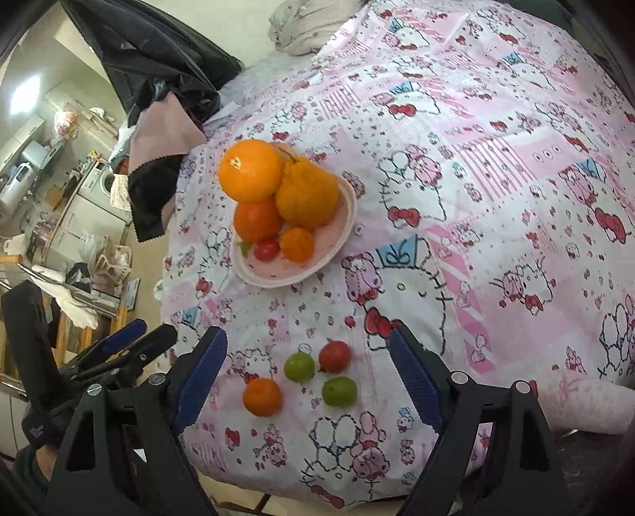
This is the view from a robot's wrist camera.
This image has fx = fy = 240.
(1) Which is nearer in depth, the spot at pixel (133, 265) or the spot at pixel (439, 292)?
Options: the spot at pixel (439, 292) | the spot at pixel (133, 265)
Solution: the spot at pixel (439, 292)
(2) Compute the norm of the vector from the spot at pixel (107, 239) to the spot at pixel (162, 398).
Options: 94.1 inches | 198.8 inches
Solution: 94.1 inches
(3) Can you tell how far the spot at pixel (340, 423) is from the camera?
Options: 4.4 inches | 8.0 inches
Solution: 8.0 inches
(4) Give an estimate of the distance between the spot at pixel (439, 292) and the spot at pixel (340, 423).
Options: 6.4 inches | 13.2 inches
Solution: 6.4 inches
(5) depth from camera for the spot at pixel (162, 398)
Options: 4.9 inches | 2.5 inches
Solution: 2.5 inches
